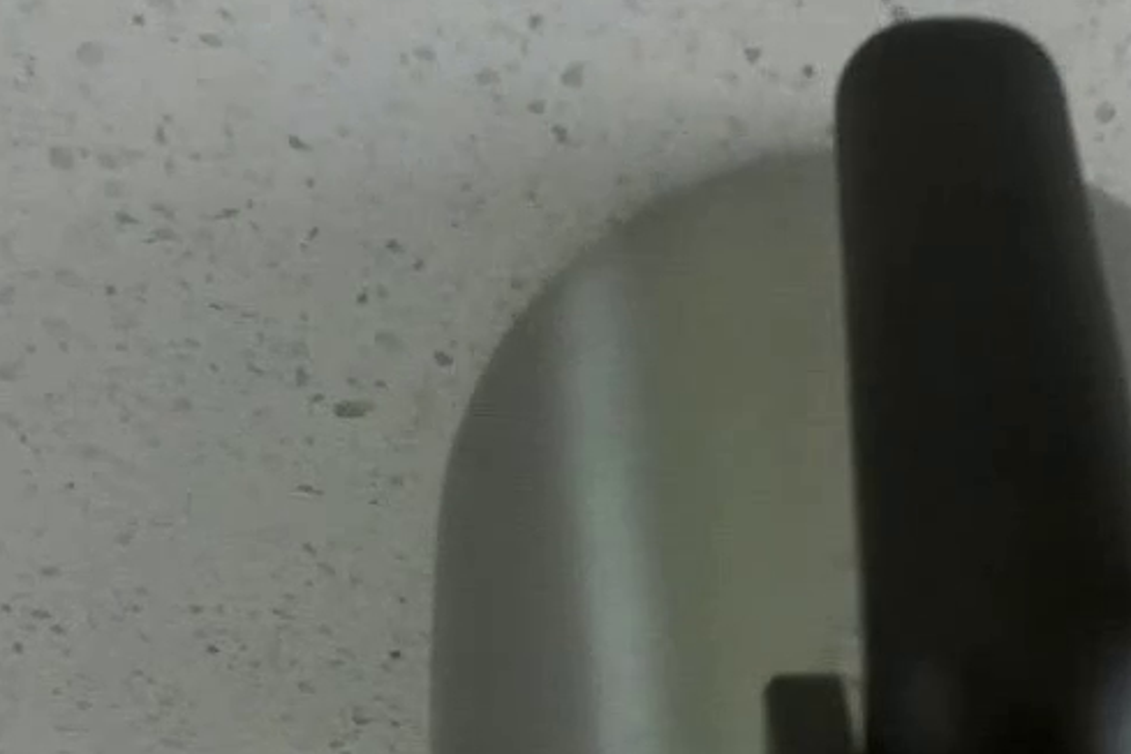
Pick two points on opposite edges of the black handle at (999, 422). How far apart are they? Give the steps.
Actual span ≈ 2.6 cm
Edge pixels: (853, 430), (1130, 415)
Span in pixels = √((1130 − 853)² + (430 − 415)²) = 277 px
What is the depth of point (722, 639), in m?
0.197
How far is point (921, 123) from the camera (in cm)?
18.1
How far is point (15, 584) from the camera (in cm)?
34.6
